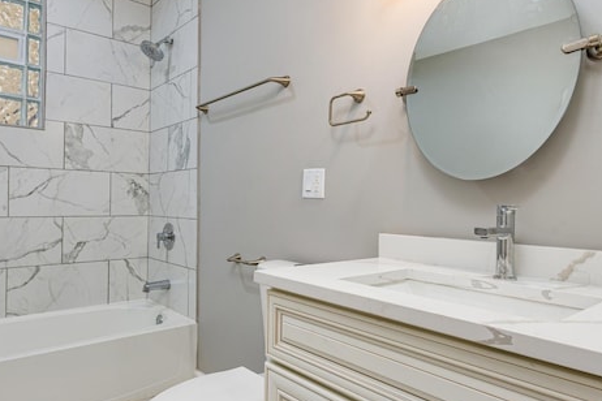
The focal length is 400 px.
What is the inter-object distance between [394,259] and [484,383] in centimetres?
70

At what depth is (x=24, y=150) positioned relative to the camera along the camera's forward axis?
2262 mm

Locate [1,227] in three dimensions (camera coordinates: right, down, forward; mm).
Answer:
(-1748, 156, 2188)

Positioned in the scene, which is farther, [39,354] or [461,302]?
[39,354]

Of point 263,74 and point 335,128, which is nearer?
point 335,128

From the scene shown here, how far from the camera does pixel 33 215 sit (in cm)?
230

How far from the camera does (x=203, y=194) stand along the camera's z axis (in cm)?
226

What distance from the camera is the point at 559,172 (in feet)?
3.58

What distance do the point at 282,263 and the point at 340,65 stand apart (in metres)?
0.82

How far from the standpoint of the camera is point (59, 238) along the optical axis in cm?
240

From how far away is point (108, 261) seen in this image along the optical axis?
2.63 meters

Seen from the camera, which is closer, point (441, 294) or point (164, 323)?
point (441, 294)

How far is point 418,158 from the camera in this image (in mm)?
1353

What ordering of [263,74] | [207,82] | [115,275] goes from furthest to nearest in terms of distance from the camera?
[115,275], [207,82], [263,74]

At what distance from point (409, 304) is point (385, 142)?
0.80 metres

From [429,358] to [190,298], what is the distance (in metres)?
1.89

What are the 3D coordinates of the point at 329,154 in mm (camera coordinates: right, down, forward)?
(104, -183, 1616)

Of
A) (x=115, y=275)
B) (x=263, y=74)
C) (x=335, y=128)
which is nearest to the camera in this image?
(x=335, y=128)

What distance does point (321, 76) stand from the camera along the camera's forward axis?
5.38ft

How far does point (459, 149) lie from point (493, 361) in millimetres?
736

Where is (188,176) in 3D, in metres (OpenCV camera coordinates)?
(-0.69, -0.15, 2.40)

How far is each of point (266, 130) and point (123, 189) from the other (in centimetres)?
136

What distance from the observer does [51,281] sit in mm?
2372
